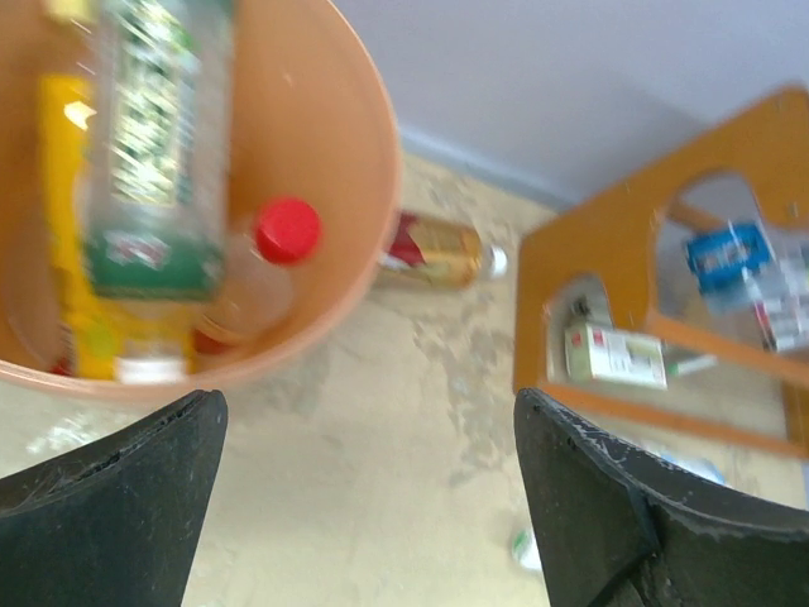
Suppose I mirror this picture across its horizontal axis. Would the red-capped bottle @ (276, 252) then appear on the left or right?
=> Left
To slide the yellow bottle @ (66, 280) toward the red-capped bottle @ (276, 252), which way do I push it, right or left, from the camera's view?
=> Right
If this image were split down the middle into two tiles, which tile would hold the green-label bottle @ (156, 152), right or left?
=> Left
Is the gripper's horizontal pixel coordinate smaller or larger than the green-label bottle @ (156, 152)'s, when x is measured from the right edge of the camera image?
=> Smaller
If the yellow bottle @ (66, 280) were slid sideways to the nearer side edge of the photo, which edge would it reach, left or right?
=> Left
